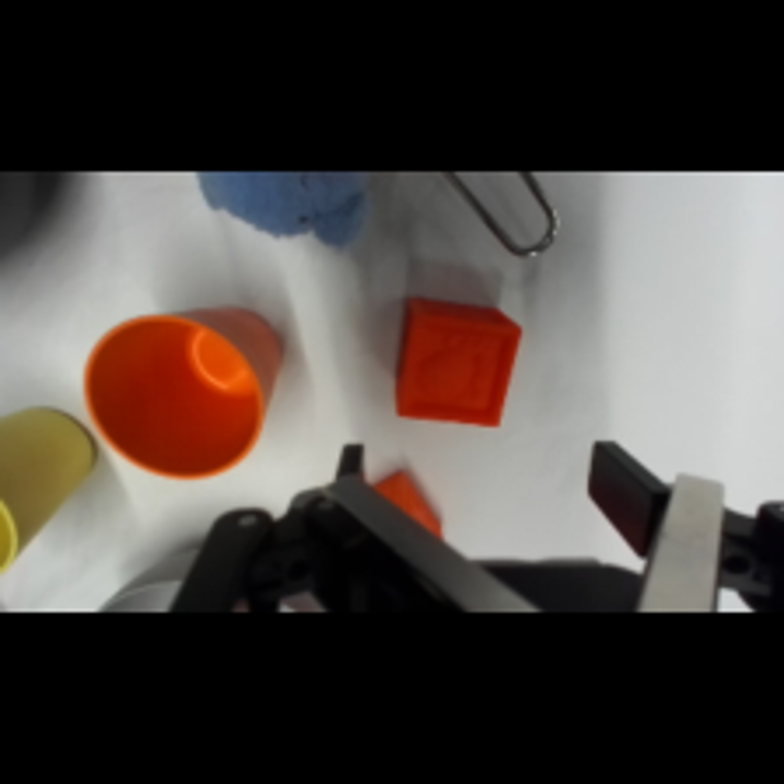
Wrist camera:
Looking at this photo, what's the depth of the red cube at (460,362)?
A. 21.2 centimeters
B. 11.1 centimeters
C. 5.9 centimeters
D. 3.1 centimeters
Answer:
A. 21.2 centimeters
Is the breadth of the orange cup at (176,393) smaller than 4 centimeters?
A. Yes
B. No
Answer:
B. No
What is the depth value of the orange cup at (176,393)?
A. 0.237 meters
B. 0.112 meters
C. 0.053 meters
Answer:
A. 0.237 meters
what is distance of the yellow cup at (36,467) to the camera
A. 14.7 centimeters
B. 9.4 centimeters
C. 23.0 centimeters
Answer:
C. 23.0 centimeters
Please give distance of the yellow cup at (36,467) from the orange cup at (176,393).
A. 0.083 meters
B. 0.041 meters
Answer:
A. 0.083 meters
